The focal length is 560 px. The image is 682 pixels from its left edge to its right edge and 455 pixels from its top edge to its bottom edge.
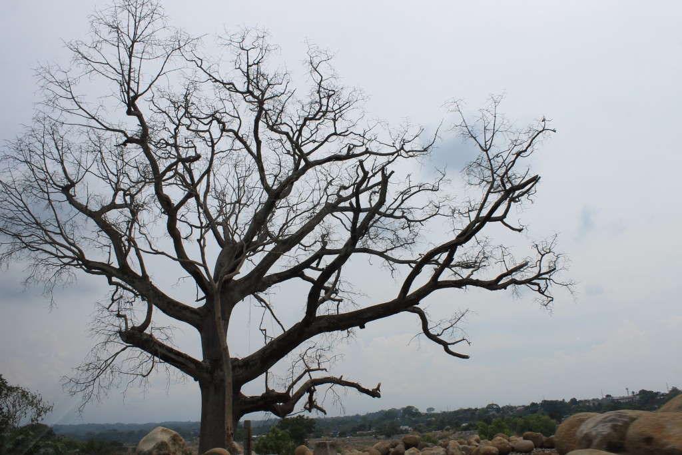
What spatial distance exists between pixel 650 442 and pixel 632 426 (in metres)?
0.44

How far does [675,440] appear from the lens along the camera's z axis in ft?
23.7

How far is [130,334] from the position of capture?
12398 millimetres

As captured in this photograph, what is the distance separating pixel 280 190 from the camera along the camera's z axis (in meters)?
14.6

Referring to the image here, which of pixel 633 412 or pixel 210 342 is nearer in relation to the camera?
pixel 633 412

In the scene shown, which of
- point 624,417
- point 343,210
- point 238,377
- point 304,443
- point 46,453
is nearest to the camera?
point 624,417

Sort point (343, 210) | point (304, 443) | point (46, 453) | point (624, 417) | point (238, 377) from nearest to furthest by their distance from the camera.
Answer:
point (624, 417) → point (46, 453) → point (238, 377) → point (343, 210) → point (304, 443)

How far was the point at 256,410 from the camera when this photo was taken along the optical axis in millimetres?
13703

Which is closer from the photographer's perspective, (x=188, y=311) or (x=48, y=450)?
(x=48, y=450)

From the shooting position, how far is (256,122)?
1545cm

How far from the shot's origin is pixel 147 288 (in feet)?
44.9

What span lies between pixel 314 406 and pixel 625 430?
7243 mm

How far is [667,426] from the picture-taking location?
7.54 m

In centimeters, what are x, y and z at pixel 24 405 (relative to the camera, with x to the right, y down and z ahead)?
(-833, 469, 1477)

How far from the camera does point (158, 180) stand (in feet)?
46.0

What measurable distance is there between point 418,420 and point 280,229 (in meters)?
27.4

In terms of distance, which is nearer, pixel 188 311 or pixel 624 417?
pixel 624 417

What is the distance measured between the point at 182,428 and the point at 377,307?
8255mm

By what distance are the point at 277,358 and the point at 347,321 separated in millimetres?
1907

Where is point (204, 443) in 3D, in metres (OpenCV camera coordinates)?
(-3.07, 4.84, 12.56)

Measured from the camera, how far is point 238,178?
46.3 feet

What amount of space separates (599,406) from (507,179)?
42.1 ft

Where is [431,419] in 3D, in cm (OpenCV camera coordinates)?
(615, 1307, 3819)
